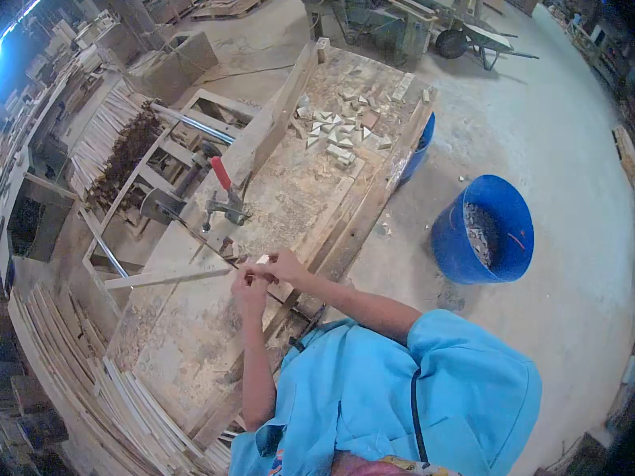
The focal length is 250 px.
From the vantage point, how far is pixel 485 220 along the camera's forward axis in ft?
4.78

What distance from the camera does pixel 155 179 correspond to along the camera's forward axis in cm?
99.1

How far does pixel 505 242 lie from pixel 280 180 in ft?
5.27

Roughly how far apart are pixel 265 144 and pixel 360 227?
1.276 feet

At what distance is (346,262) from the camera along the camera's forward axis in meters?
0.66

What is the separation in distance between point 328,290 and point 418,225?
4.468 feet

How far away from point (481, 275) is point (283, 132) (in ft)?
5.23

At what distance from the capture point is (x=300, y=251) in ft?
2.20

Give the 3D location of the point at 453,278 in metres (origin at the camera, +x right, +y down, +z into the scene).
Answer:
(0.939, 0.281, 1.498)

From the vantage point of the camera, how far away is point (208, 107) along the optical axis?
123.3cm

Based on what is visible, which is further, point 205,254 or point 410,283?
point 410,283

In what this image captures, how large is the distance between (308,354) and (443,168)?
6.195ft

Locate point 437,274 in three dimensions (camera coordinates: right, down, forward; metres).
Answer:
(0.834, 0.258, 1.567)

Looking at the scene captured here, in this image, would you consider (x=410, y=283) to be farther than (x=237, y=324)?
Yes

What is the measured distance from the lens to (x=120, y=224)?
1568 mm

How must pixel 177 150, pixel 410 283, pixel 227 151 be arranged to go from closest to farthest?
pixel 227 151 → pixel 177 150 → pixel 410 283

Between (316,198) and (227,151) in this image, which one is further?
(227,151)

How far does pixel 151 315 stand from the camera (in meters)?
0.69

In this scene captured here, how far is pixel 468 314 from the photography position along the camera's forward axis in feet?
4.86

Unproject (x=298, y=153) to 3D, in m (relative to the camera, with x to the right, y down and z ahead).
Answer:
(-0.058, -0.272, 0.766)

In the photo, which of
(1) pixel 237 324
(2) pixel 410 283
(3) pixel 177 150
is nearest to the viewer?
(1) pixel 237 324

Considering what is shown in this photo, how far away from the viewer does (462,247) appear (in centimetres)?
140.1

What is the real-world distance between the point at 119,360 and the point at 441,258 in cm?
187.7
